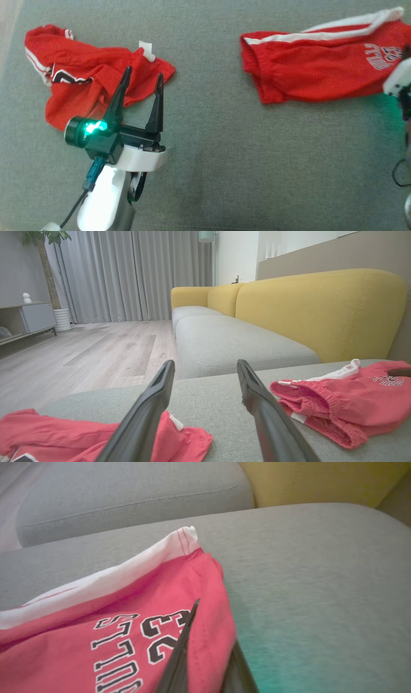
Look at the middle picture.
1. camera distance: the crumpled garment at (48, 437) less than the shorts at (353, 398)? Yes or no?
yes
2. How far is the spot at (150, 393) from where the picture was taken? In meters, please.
0.070 m
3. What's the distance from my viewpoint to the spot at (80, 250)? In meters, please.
2.754 m
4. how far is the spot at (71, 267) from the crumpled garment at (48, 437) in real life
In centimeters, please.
394.6 cm
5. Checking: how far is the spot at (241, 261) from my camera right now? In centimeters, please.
204.4 cm
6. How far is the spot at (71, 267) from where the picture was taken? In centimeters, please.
281.4 cm
